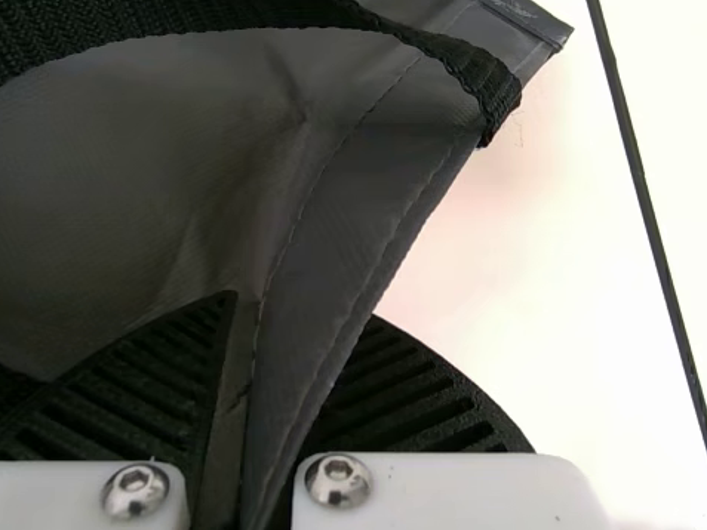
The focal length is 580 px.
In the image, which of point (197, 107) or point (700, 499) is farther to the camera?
point (700, 499)

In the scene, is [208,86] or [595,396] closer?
[208,86]

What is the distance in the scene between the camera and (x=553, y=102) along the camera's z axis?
1.518 ft

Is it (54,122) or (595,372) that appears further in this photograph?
(595,372)

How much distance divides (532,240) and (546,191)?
1.68 inches

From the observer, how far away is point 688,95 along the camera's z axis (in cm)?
56.4

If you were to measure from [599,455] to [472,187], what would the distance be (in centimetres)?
22.0

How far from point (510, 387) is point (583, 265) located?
0.119 metres

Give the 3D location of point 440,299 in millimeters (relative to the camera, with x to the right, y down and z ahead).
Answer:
(56, 22, 379)

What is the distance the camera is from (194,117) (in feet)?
0.741

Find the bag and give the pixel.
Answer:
(325, 245)

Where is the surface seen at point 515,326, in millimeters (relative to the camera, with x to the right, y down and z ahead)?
(111, 42, 408)

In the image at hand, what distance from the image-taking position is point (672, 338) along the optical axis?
50.1 centimetres

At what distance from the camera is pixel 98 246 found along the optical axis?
0.200m

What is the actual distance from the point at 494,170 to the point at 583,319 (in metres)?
0.131

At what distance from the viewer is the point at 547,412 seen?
1.362 feet

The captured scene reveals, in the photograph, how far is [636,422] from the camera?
0.465 metres

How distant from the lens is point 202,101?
0.748ft
